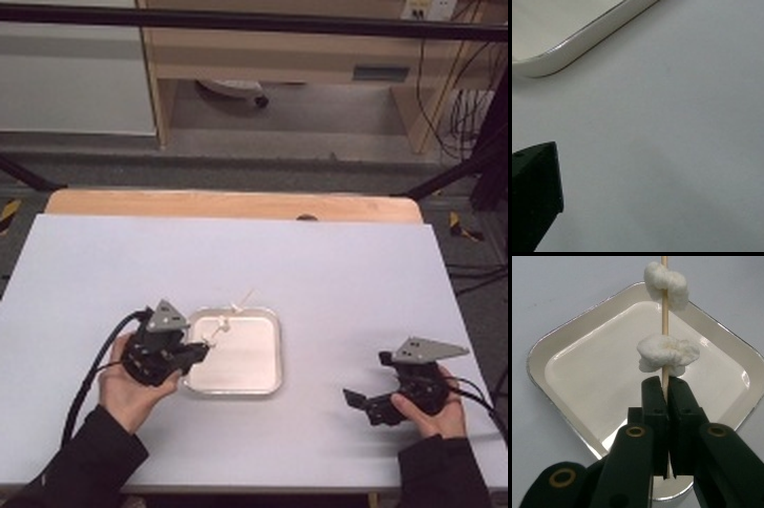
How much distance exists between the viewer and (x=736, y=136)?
0.135 metres

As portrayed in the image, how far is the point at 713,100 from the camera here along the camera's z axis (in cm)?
15.0

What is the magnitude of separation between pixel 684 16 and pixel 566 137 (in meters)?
0.108

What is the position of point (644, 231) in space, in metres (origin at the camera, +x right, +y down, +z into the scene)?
(0.003, 0.042, 0.121)

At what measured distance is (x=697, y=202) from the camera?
12.1 centimetres

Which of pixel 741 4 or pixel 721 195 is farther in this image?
pixel 741 4

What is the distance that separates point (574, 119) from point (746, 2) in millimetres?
130

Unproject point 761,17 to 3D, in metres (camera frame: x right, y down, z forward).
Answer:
(0.075, -0.066, 0.177)

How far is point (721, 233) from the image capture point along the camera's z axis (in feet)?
0.367

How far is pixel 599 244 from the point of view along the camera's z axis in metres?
0.123

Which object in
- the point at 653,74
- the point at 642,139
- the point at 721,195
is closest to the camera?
the point at 721,195

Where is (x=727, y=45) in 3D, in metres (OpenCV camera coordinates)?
(0.051, -0.046, 0.171)

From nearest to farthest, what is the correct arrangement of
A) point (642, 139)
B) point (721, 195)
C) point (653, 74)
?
point (721, 195) → point (642, 139) → point (653, 74)

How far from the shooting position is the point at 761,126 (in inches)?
5.27

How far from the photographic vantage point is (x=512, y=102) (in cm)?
18.5

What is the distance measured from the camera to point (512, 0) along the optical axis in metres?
0.254

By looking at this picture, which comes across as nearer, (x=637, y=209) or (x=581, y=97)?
(x=637, y=209)

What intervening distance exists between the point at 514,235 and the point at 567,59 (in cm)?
13.2

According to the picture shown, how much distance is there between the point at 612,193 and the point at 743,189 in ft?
0.183

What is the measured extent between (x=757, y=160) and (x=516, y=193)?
94 mm

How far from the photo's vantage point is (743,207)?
0.115 meters

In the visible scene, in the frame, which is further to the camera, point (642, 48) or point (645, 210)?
point (642, 48)

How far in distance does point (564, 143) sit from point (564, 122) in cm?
1.3
